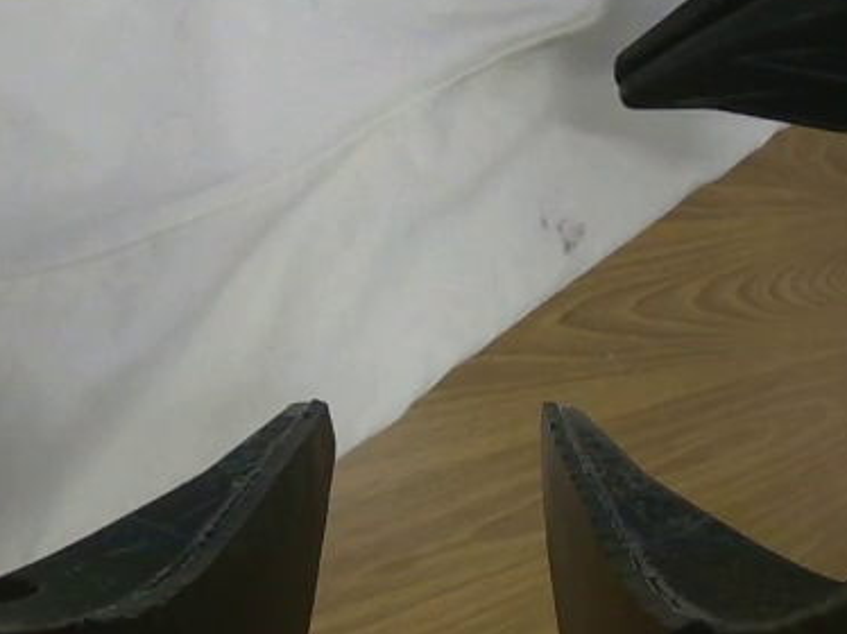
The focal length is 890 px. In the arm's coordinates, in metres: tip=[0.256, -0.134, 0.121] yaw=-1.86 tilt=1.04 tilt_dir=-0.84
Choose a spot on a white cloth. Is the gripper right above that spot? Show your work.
White cloth: pixel (234, 118)
Going straight down, the gripper lands at: (180, 369)
Error right in the picture ≈ 0.015 m
Error up in the picture ≈ 0.064 m
Picture right, in the arm's axes = (cos(yaw), sin(yaw)) = (cos(-1.86), sin(-1.86)) = (-0.285, -0.958)
Picture up, in the arm's axes = (-sin(yaw), cos(yaw)) = (0.958, -0.285)
Move = error right × picture right + error up × picture up = 0.015 × (-0.285, -0.958) + 0.064 × (0.958, -0.285) = (0.057, -0.033) m
Goal = tip + move = (0.256, -0.134) + (0.057, -0.033) = (0.313, -0.167) m
Length of the move = √(0.057² + (-0.033)²) = 0.066 m
Lined up (within 0.02 m)? 0.066 ≥ 0.02, so no
